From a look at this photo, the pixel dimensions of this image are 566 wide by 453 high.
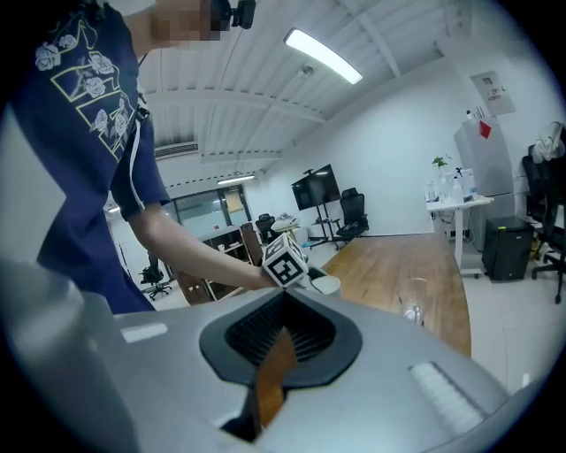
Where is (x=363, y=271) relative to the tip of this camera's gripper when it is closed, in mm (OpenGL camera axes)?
(347, -155, -403)

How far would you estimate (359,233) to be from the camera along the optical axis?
2.086m

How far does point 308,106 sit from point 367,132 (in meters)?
1.211

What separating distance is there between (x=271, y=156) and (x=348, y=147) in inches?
88.50

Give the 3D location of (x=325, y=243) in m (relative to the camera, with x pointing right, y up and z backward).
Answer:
(1.014, -0.523, -3.293)

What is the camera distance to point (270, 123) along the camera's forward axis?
2.354m

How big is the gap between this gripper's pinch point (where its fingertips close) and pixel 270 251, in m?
0.164

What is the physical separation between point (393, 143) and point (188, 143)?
336.3cm

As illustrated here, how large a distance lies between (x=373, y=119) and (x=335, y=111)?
0.830 metres

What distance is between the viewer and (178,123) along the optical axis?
4.754 feet

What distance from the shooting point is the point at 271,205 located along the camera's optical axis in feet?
15.906

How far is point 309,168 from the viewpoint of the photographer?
313.5 cm

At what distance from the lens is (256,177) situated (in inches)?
179.76

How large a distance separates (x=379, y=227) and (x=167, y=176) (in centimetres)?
504.6

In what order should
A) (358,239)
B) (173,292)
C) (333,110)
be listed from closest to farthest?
(358,239) < (333,110) < (173,292)

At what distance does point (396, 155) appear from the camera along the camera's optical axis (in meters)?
1.625

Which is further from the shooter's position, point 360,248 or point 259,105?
point 259,105

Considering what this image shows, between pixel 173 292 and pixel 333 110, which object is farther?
pixel 173 292

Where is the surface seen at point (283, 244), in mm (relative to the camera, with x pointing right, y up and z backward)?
(-3, -41, -254)

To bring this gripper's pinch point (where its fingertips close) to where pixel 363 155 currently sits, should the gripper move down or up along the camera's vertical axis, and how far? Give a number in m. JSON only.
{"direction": "up", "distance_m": 1.287}

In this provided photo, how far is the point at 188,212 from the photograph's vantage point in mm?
3772

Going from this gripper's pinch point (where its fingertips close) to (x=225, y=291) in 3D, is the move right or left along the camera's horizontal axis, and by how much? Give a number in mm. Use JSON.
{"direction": "left", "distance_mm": 871}

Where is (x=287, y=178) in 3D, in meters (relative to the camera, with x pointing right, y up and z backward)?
(0.080, 1.343, -3.858)

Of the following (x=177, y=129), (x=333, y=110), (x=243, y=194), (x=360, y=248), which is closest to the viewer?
(x=360, y=248)

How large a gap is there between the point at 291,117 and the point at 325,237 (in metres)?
2.819

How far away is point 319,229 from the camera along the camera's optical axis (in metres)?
3.462

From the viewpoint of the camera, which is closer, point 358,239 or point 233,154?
point 358,239
